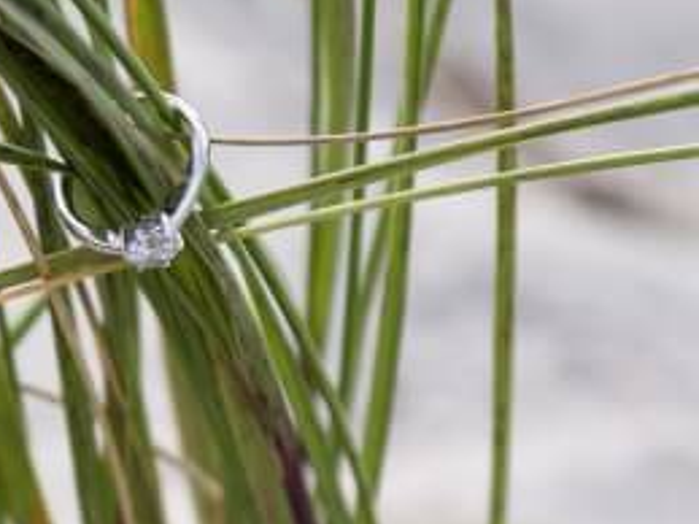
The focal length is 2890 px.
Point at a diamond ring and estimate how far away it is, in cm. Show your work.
Pixel: (149, 228)
Edge pixels: (101, 252), (209, 147)
Size in the image = √((209 − 101)² + (252 − 147)²) = 151 px
True size ≈ 1.8 cm
Distance from the camera = focal length × true size / size in the image = 2890 × 1.8 / 151 = 34.5 cm
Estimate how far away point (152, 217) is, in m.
0.346
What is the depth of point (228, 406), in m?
0.381
